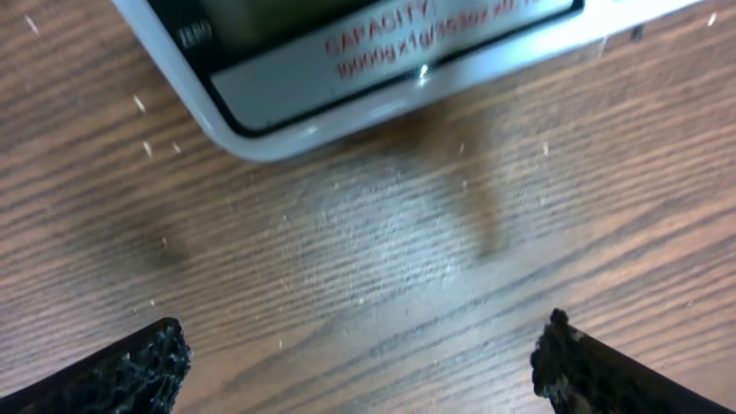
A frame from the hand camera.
the scale @ column 290, row 70 horizontal side vs hand: left
in-hand camera vertical offset from the gripper's centerline to the scale @ column 290, row 70: 0.065 m up
range to the scale @ column 290, row 70: 0.067 m
